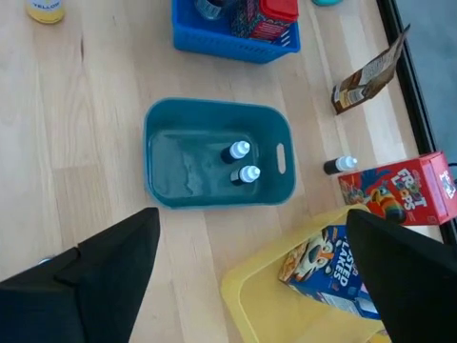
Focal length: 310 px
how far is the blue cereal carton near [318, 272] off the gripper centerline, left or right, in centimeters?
About 8.0 centimeters right.
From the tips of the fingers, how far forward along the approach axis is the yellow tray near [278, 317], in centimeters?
About 17.7 centimeters, forward only.
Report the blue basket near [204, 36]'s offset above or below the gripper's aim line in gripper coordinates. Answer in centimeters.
Go 7.2 centimeters up.
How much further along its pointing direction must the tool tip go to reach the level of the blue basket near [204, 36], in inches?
About 10.2 inches.
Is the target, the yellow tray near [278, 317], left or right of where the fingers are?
Pretty sure it's right.
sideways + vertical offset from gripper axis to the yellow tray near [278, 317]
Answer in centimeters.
You'd move 4.8 centimeters right and 22.8 centimeters down.
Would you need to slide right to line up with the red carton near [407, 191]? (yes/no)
Yes
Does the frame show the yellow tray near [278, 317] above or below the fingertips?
The yellow tray near [278, 317] appears below the fingertips in the frame.
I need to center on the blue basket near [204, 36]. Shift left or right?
Left, no doubt.
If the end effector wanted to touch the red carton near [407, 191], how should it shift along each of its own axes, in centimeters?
It's 18.6 centimeters right, 8.5 centimeters down and 21.3 centimeters forward.
